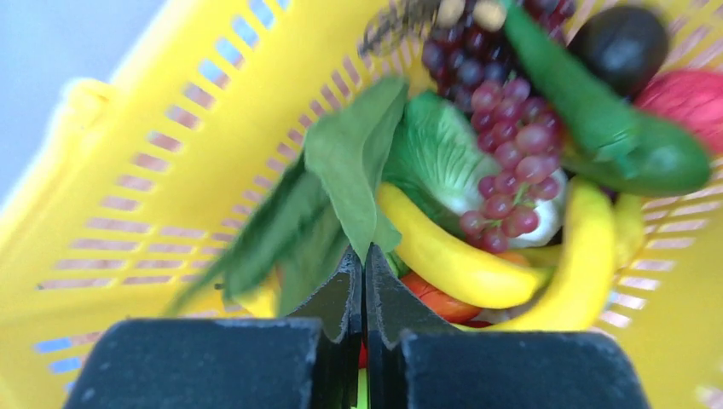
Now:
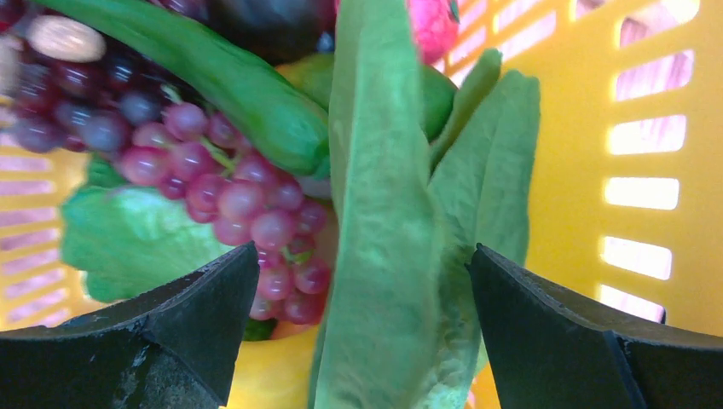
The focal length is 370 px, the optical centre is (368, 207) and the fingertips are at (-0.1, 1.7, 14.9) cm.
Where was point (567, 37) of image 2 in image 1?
out of view
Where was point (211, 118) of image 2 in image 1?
[532, 98]
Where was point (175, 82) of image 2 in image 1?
[519, 72]
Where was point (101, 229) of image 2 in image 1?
[419, 120]
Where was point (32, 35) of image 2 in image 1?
[477, 6]
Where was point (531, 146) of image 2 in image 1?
out of view
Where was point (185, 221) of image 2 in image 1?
[468, 144]
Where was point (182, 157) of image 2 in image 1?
[505, 106]
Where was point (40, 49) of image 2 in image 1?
[476, 18]
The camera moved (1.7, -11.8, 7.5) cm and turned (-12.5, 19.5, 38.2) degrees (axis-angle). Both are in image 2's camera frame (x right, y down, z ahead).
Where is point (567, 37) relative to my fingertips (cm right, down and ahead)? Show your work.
Match in image 1: out of view, so can't triangulate
Estimated depth ≈ 13.0 cm
Right of the camera ≈ 7.1 cm
Down from the camera ≈ -6.1 cm
Offset = (right, down, depth) − fingertips = (7.1, -6.1, 13.0) − (-0.1, 1.7, 14.9) = (7.2, -7.8, -1.9) cm
Is that point where the fingertips would close? no
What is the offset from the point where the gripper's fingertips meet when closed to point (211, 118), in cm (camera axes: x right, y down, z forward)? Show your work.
Match in image 1: (532, 98)
Lens distortion: small
With the camera's turn undone = (532, 98) rotated by (12.5, -19.5, -38.2) degrees = (282, -28)
Shift in y = -28 − 118 = -146 px
Pixels from centre = -28 − 207 = -235 px
Depth = (focal length × move down − pixels from centre × move ahead) / shift = (370 × (-11.8) − (-235) × 7.5) / (-146) = (-4366 − (-1762.5)) / (-146) = -2603.5 / (-146) = 17.8 cm
Right of the camera = (x − centre x) × depth / focal length = (211 − 368) × 17.8 / 370 = -7.6 cm
Down from the camera = (y − centre y) × depth / focal length = (118 − 207) × 17.8 / 370 = -4.3 cm
Offset = (right, down, depth) − fingertips = (-7.6, -4.3, 17.8) − (-0.1, 1.7, 14.9) = (-7.5, -6.0, 2.9) cm
Is that point where the fingertips would close? no
